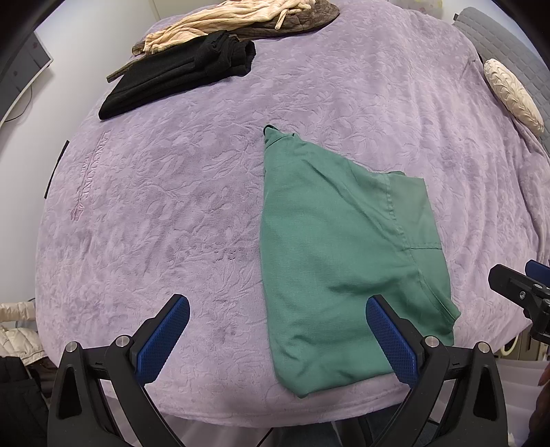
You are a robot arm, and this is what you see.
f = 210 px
Operator: The green garment at (x=340, y=254) and the surface at (x=149, y=106): how much farther off is the second one (inches)? Return JSON.
Robot: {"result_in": 6.7}
Operator: At which pixel can you see the folded black garment, and how far away, in inches? Return JSON.
Robot: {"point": [179, 72], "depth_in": 14.4}
Operator: Range to the surface at (x=421, y=193) (inches)? Return JSON.
Robot: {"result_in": 10.3}
